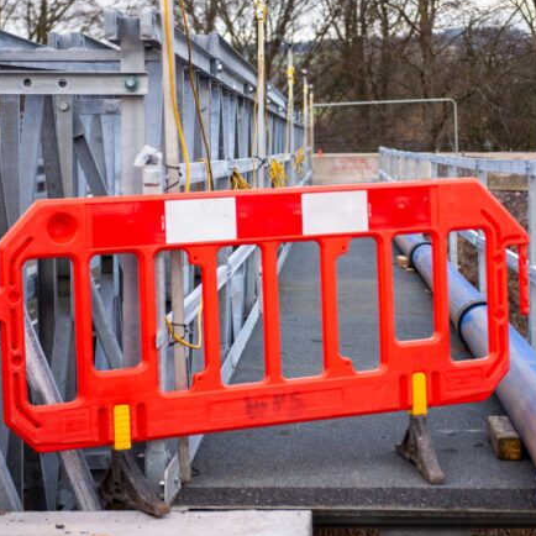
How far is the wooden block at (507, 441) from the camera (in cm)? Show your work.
Edge pixels: (496, 415), (512, 461)
Actual span ≈ 19.3 cm
Span in pixels = sqrt((512 - 496)^2 + (461 - 415)^2) = 49 px
Focal length ≈ 1050 px
Depth = focal length * actual span / span in pixels = 1050 * 19.3 / 49 = 413.6 cm
